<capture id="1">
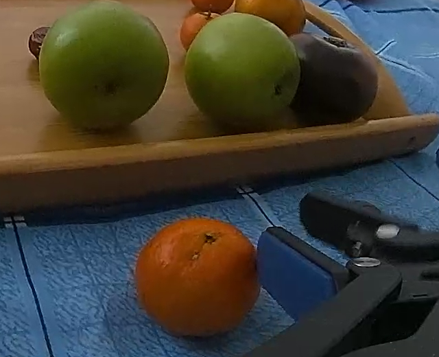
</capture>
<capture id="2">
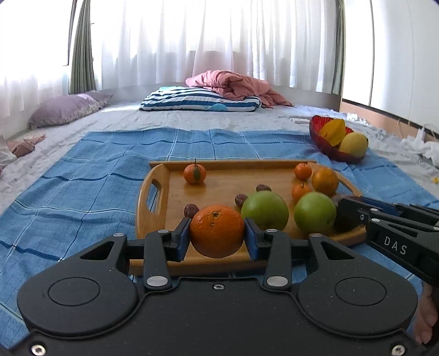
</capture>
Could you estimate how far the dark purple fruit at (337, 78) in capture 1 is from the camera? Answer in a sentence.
The camera is separated from the dark purple fruit at (337, 78) in capture 1 by 27.1cm.
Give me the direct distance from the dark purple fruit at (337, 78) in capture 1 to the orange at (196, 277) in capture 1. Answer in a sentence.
The Euclidean distance from the dark purple fruit at (337, 78) in capture 1 to the orange at (196, 277) in capture 1 measures 15.8cm.
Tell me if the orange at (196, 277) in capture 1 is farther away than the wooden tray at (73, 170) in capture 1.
No
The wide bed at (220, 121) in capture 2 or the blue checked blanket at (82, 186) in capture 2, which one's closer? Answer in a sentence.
Between the blue checked blanket at (82, 186) in capture 2 and the wide bed at (220, 121) in capture 2, the one closer to the camera is the blue checked blanket.
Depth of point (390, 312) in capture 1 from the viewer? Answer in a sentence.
The z-distance from the camera to point (390, 312) in capture 1 is 9.3cm.
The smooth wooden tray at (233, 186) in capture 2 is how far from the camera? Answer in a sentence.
Relative to the camera, the smooth wooden tray at (233, 186) in capture 2 sits at a depth of 36.5cm.
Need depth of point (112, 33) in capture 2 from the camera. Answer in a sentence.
The range from the camera to point (112, 33) in capture 2 is 122.3cm.
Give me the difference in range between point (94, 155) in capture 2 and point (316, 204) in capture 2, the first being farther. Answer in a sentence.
Relative to the camera, point (94, 155) in capture 2 is deeper than point (316, 204) in capture 2 by 22.9cm.
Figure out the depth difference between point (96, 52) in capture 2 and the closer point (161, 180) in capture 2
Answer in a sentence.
The depth of point (96, 52) in capture 2 minus the depth of point (161, 180) in capture 2 comes out to 92.7cm.
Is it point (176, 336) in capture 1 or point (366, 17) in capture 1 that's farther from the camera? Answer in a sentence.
When point (176, 336) in capture 1 and point (366, 17) in capture 1 are compared by camera distance, the farther is point (366, 17) in capture 1.
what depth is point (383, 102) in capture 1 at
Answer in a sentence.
Seen from the camera, point (383, 102) in capture 1 lies at a depth of 31.4cm.
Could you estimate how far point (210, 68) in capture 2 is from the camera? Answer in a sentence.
Looking through the camera, point (210, 68) in capture 2 is about 151.9cm away.
